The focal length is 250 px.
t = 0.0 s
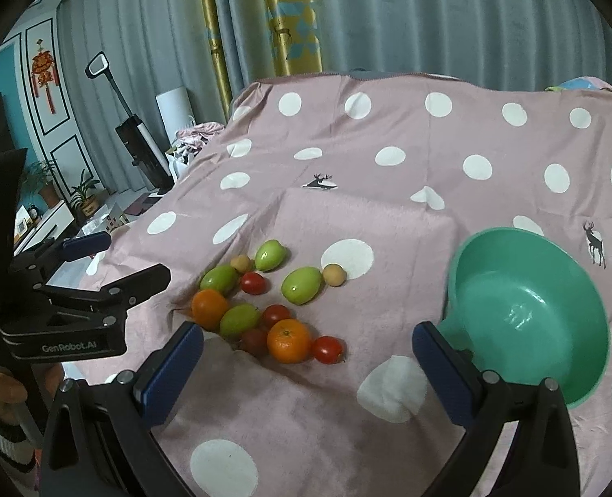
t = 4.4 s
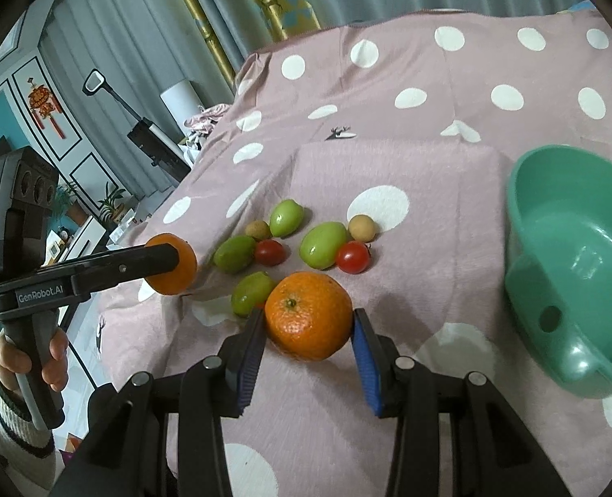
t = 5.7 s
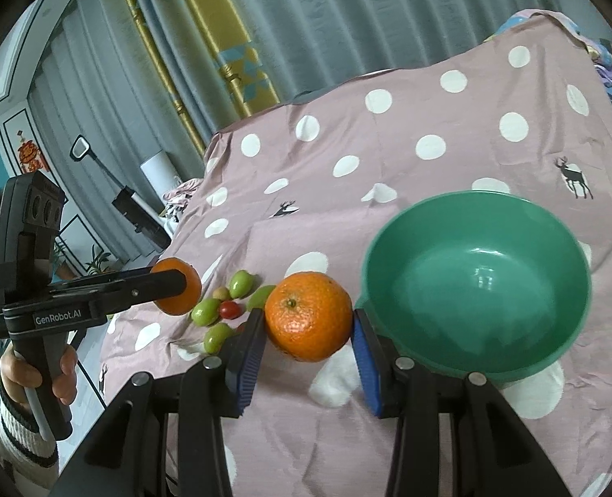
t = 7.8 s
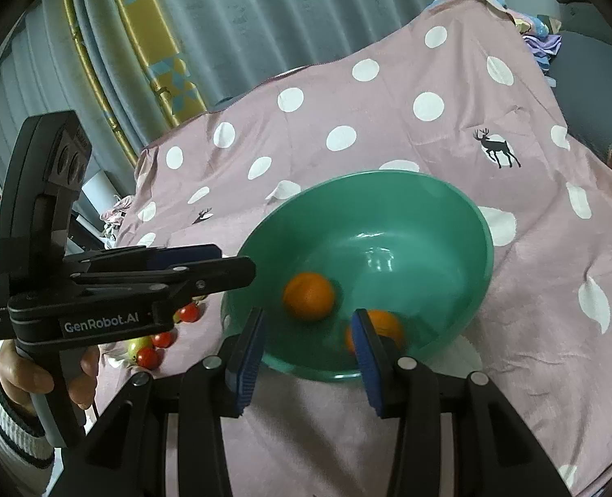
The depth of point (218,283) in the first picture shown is 29.0 cm.
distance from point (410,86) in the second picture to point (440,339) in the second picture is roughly 48.9 cm
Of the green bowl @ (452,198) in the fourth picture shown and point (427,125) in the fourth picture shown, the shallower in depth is the green bowl @ (452,198) in the fourth picture shown.
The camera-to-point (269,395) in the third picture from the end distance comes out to 15.0 cm.
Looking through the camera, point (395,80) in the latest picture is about 42.9 cm away.
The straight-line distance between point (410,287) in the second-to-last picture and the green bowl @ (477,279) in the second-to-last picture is 7.9 cm.
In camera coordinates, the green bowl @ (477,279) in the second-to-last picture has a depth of 22.2 cm.
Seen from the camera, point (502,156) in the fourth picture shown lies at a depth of 29.9 cm.
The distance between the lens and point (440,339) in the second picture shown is 13.4 cm.
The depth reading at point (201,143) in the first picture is 70.8 cm.
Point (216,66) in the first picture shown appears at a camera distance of 90.2 cm.
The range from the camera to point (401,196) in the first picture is 39.6 cm.
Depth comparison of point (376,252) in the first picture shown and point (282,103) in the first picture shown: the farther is point (282,103) in the first picture shown.
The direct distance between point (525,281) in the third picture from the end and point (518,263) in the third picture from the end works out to 1.0 cm.
